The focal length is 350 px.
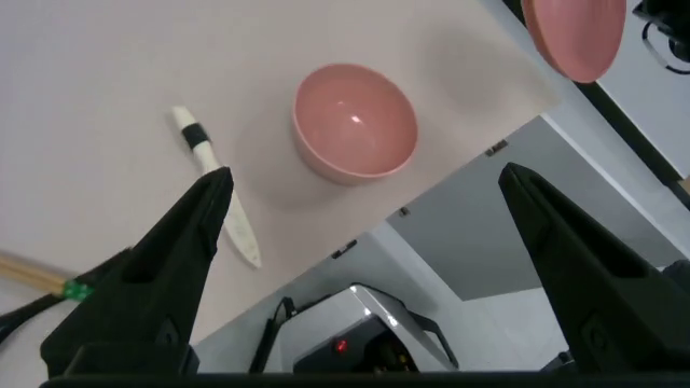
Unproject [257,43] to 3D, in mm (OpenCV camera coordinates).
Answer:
(-119, -215, 480)

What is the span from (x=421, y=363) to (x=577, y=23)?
0.840 metres

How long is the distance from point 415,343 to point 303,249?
68.1cm

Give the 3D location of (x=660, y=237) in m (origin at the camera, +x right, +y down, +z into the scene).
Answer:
(0.559, 0.066, 0.611)

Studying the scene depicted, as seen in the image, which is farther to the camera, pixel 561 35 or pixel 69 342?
pixel 561 35

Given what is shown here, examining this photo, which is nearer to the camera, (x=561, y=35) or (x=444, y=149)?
(x=561, y=35)

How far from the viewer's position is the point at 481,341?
130.7 cm

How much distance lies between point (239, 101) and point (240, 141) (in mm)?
59

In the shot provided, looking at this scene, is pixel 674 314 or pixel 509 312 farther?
pixel 509 312

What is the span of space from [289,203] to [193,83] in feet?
0.629

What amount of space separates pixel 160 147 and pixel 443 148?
1.179ft

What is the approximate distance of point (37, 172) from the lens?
0.330 metres

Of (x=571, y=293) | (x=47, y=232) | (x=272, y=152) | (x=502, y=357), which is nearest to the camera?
(x=571, y=293)

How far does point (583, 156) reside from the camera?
61.9 centimetres

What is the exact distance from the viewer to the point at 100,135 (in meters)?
0.362

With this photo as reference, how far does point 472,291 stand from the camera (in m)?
1.086

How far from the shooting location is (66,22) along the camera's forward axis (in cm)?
40.9

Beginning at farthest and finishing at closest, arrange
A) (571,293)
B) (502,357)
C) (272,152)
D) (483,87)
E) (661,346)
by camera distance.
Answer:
(502,357) > (483,87) > (272,152) > (571,293) > (661,346)

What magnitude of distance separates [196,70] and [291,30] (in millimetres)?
158

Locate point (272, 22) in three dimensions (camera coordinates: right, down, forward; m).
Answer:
(-0.104, -0.259, 0.507)

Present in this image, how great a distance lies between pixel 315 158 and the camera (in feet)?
1.200

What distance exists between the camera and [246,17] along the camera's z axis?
496mm

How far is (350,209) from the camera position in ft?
1.349
